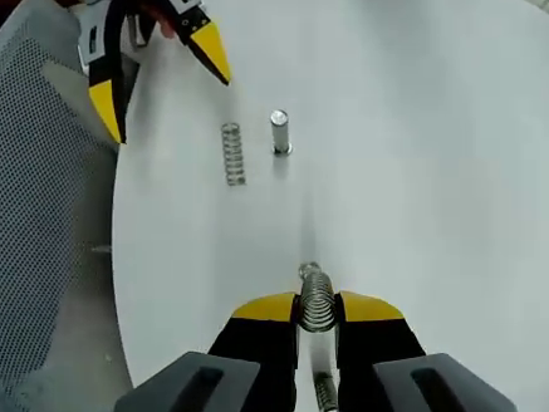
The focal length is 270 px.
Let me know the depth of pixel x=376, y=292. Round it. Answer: 19 centimeters
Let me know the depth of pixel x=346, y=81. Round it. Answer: 23 centimeters
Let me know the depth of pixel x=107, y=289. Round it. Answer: 24 centimeters
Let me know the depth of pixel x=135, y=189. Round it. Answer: 23 centimeters
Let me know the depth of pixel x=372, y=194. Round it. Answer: 21 centimeters
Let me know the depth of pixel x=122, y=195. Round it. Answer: 23 centimeters
